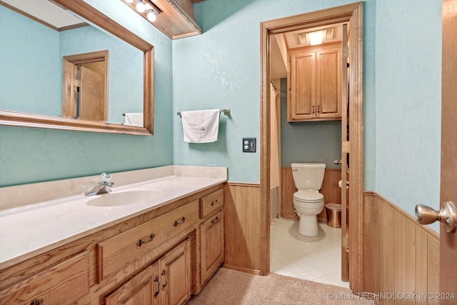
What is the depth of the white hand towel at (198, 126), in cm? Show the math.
Opposite edges: (182, 125), (219, 125)
True size: about 32.7 cm
Size in the image = 219 - 182 = 37 px
Focal length: about 210 px
Distance = focal length * true size / size in the image = 210 * 32.7 / 37 = 185.6 cm
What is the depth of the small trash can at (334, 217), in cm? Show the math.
Opposite edges: (333, 203), (333, 227)
True size: about 31.9 cm
Size in the image = 227 - 203 = 24 px
Distance = focal length * true size / size in the image = 210 * 31.9 / 24 = 279.1 cm
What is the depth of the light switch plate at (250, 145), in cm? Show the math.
Opposite edges: (249, 137), (249, 152)
True size: about 12.9 cm
Size in the image = 152 - 137 = 15 px
Distance = focal length * true size / size in the image = 210 * 12.9 / 15 = 180.6 cm
